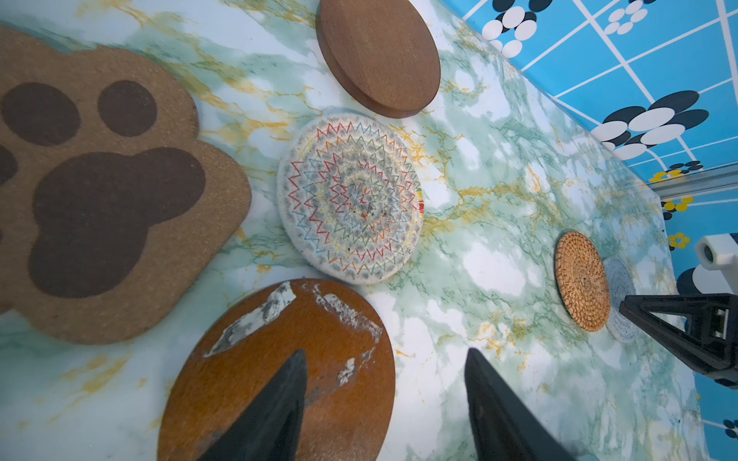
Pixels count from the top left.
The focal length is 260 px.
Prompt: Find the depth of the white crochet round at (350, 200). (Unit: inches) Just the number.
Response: 6.5

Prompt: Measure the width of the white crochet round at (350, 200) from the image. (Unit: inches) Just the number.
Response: 4.0

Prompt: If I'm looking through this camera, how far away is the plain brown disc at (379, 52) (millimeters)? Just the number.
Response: 196

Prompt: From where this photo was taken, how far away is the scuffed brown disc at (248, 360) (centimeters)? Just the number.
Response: 11.9

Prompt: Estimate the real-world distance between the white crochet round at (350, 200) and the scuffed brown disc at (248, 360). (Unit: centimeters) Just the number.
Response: 9.4

